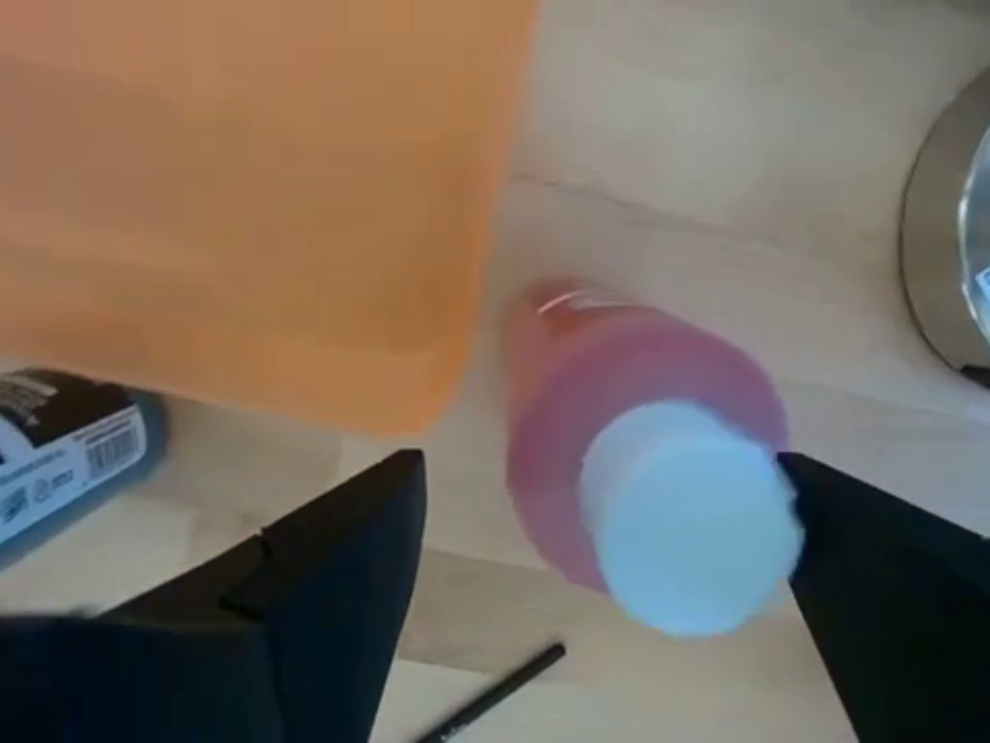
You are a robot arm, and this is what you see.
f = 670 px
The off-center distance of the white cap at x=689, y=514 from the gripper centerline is 0.3 inches to the right.
